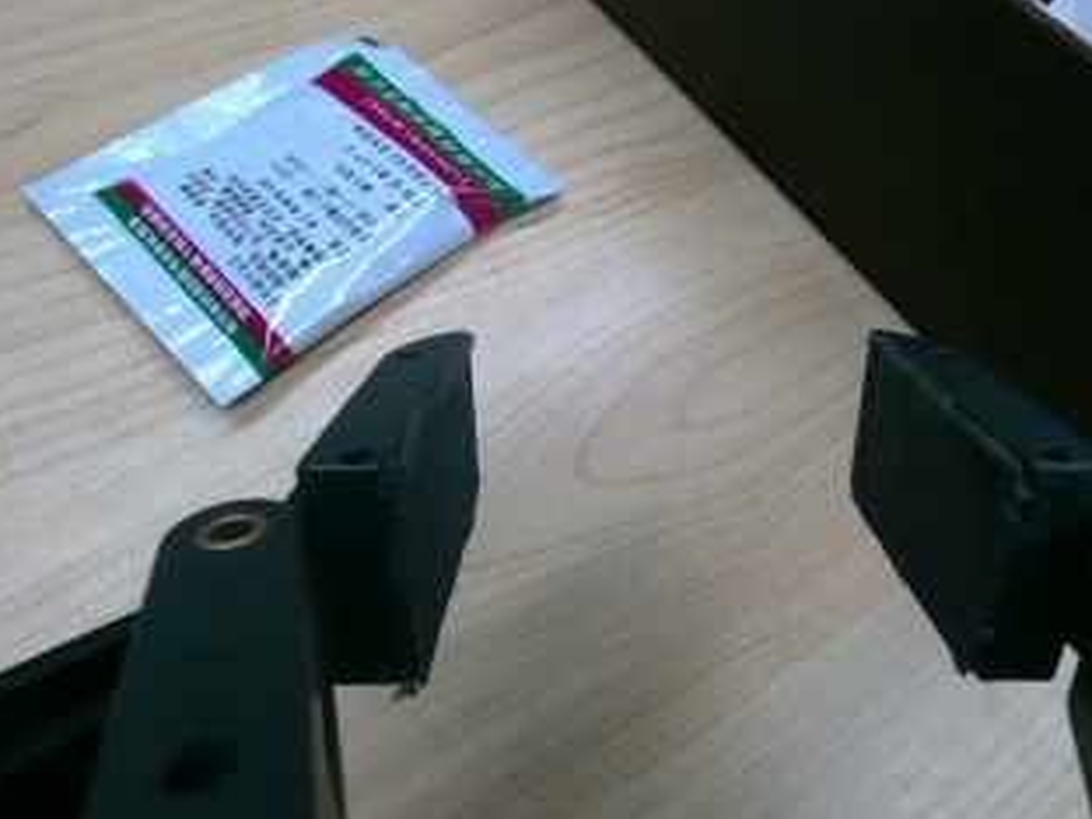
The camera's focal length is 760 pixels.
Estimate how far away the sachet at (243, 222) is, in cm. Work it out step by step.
Actual size ≈ 8.1 cm
Endpoints: (124, 299), (448, 91)
Size in the image = sqrt((448 - 124)^2 + (299 - 91)^2) = 385 px
Depth = focal length * actual size / size in the image = 760 * 8.1 / 385 = 16.0 cm
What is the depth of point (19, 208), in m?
0.151
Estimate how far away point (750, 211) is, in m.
0.170
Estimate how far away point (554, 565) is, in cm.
12.8
